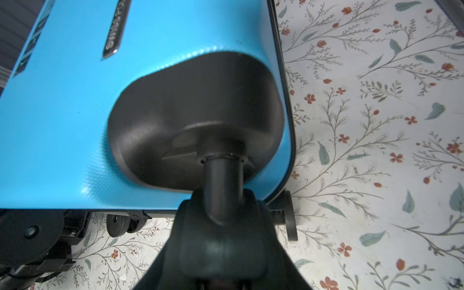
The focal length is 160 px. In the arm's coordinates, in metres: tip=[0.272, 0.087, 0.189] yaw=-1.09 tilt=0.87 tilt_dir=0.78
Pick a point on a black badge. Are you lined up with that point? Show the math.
Black badge: pixel (116, 27)
Spot straight below the gripper: (222, 234)
Gap right in the image ≈ -0.047 m
Gap up in the image ≈ 0.109 m
Image right, in the arm's axes = (cos(yaw), sin(yaw)) = (cos(-1.09), sin(-1.09)) = (0.462, -0.887)
Image up, in the arm's axes = (-sin(yaw), cos(yaw)) = (0.887, 0.462)
Move = gap right × image right + gap up × image up = -0.047 × (0.462, -0.887) + 0.109 × (0.887, 0.462) = (0.075, 0.092) m
Target = tip + move = (0.272, 0.087) + (0.075, 0.092) = (0.347, 0.179) m
Distance to move = √(0.075² + 0.092²) = 0.119 m
Lined up (within 0.02 m)? 0.119 ≥ 0.02, so no
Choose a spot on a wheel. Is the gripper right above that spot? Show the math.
Wheel: pixel (118, 222)
Spot straight below the gripper: (222, 234)
Gap right in the image ≈ -0.232 m
Gap up in the image ≈ -0.010 m, ignoring height (the point only appears above the landing spot because of the viewpoint)
Image right, in the arm's axes = (cos(yaw), sin(yaw)) = (cos(-1.09), sin(-1.09)) = (0.462, -0.887)
Image up, in the arm's axes = (-sin(yaw), cos(yaw)) = (0.887, 0.462)
Move = gap right × image right + gap up × image up = -0.232 × (0.462, -0.887) + (-0.010) × (0.887, 0.462) = (-0.116, 0.201) m
Target = tip + move = (0.272, 0.087) + (-0.116, 0.201) = (0.156, 0.288) m
Distance to move = √((-0.116)² + 0.201²) = 0.232 m
Lined up (within 0.02 m)? 0.232 ≥ 0.02, so no
